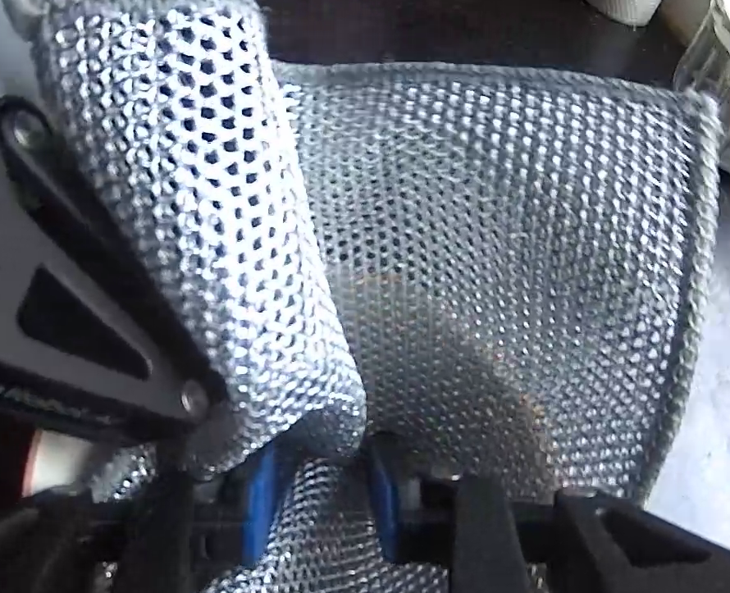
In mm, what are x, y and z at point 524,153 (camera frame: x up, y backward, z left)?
(27, -114, -31)

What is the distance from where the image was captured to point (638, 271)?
106mm

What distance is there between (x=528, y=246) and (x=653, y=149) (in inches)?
1.24

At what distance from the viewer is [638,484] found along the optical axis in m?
0.109

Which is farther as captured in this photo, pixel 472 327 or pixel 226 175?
pixel 472 327

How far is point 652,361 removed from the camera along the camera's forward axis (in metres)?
0.105

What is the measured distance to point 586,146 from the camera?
4.34 inches

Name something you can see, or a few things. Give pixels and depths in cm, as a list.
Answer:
- cloth [487,247]: 11.7 cm

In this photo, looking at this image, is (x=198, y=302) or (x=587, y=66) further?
(x=587, y=66)

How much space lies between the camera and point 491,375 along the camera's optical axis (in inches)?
4.59

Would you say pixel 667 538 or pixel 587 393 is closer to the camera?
pixel 667 538

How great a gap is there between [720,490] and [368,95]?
191 mm

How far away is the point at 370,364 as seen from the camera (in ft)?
0.407

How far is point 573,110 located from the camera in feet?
0.365

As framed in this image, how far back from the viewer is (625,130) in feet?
0.354

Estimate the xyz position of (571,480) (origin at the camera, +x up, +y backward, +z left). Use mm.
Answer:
(-35, -109, -40)

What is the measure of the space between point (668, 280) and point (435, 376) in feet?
0.161

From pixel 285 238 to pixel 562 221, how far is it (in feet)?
0.175
